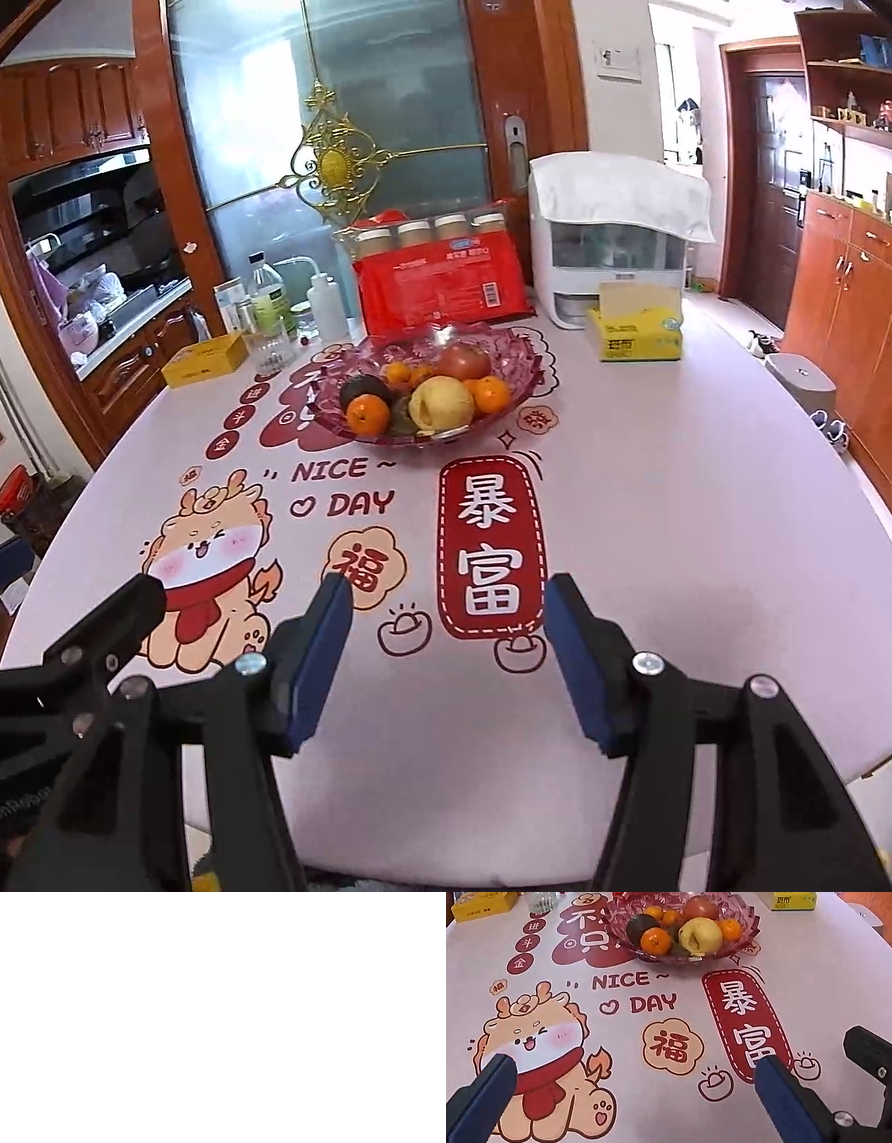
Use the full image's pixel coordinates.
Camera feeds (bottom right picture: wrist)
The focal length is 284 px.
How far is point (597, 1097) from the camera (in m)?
0.313
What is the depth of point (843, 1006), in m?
0.376
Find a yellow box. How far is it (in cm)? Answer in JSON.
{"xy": [485, 902], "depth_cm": 66.8}
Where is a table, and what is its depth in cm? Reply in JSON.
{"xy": [842, 997], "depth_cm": 39.1}
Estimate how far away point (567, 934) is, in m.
0.576
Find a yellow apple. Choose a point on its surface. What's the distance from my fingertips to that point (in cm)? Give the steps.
Where the fingertips would meet: at (631, 1051), depth ≈ 13.1 cm
Yellow apple: at (700, 935), depth ≈ 42.2 cm
Forward = object depth - fingertip depth = 42.2 - 13.1 = 29.1 cm
Right of the fingertips ≈ 10.4 cm
Down from the fingertips ≈ -9.8 cm
Total distance = sqrt(forward^2 + right^2 + down^2) = sqrt(29.1^2 + 10.4^2 + (-9.8)^2) = 32.4 cm
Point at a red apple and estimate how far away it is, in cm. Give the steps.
Position in the image: (700, 907)
Edges: (682, 909), (719, 907)
Size in the image = sqrt((719 - 682)^2 + (909 - 907)^2) = 37 px
True size ≈ 6.9 cm
Depth = focal length * true size / size in the image = 284 * 6.9 / 37 = 53.0 cm
